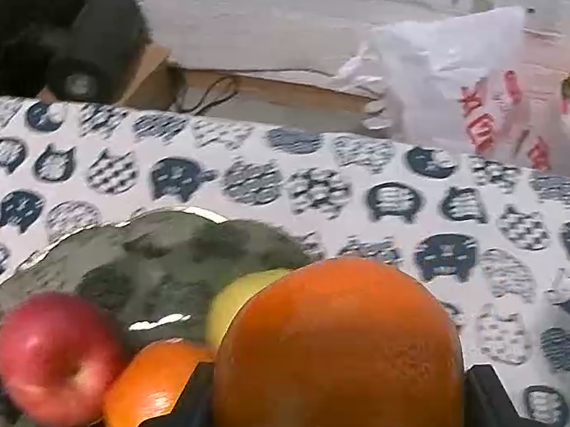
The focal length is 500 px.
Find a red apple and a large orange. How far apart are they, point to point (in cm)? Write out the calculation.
Red apple: at (59, 353), depth ~ 21.4 cm
Large orange: at (337, 401), depth ~ 8.4 cm
Difference across the image ~ 13.9 cm
Depth difference = 21.4 - 8.4 = 13.0 cm
Distance = sqrt(difference across the image**2 + depth difference**2) = sqrt(13.9**2 + 13.0**2) = 19.0 cm
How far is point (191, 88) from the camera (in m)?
0.95
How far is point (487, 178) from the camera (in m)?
0.35
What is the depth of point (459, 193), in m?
0.34
